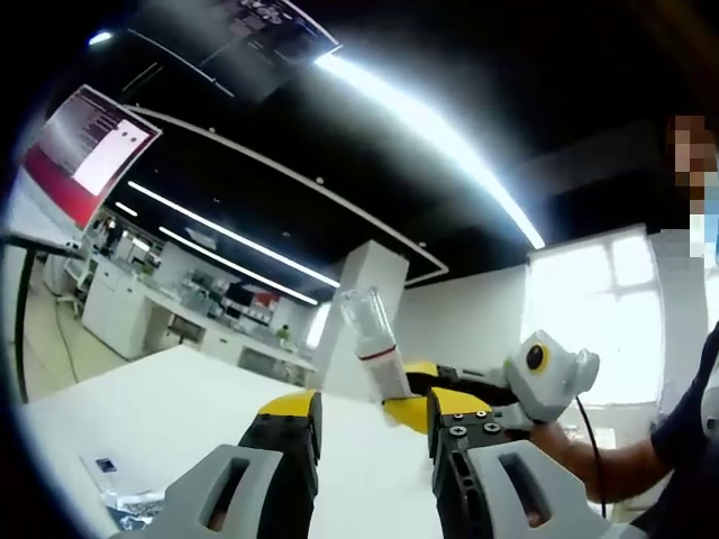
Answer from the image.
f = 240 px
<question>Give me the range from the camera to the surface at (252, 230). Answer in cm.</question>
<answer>~398.2 cm</answer>
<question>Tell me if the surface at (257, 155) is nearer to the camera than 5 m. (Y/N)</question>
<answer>Y</answer>
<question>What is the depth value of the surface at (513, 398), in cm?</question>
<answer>~17.9 cm</answer>
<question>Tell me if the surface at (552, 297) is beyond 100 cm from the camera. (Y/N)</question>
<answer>Y</answer>
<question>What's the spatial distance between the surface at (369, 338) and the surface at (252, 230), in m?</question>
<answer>~4.540 m</answer>
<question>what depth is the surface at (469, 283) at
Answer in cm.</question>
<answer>~333.5 cm</answer>
